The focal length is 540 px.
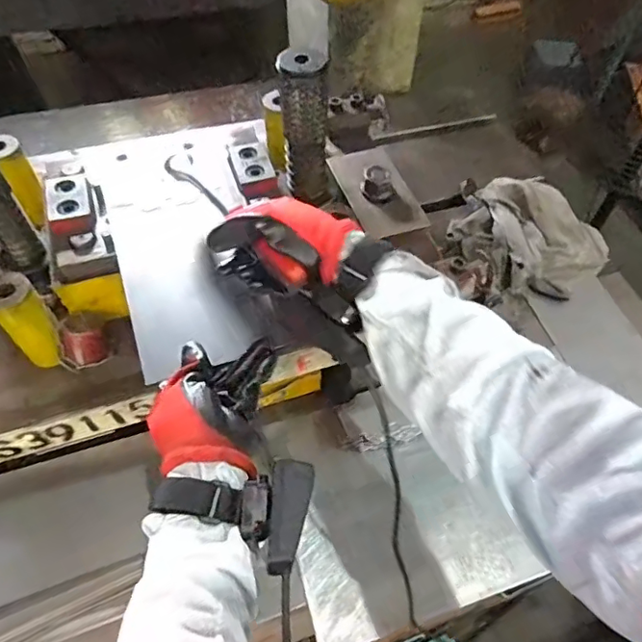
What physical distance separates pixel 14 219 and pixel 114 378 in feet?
0.591

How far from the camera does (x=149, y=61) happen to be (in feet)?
6.301

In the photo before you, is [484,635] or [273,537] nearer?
[273,537]

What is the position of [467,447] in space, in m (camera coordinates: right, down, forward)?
(0.092, 0.079, 0.321)

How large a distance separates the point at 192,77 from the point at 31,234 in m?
1.550

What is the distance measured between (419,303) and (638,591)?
203 millimetres

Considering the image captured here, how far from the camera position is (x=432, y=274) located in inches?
15.24

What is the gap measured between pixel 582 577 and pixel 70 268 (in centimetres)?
48.7

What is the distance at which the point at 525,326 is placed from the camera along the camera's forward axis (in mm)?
746

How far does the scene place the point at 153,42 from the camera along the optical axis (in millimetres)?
1886

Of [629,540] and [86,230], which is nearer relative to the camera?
[629,540]

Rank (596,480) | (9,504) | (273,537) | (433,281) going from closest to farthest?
(596,480) < (273,537) < (433,281) < (9,504)

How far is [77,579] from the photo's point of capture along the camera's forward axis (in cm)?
54.2

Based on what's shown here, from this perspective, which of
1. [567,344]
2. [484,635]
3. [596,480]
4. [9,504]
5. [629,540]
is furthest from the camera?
[484,635]

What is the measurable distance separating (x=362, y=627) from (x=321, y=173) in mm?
478

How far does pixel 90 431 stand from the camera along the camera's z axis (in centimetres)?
54.8

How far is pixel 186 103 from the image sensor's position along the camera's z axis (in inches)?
55.78

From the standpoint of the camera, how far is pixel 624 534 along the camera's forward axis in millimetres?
236

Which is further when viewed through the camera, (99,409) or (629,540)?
(99,409)

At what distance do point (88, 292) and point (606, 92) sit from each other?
262.1cm

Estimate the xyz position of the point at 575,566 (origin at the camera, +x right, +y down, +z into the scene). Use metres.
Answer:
(0.130, 0.126, 0.257)

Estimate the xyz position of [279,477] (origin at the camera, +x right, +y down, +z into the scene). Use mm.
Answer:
(-26, 107, 359)

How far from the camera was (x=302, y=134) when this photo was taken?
0.553m
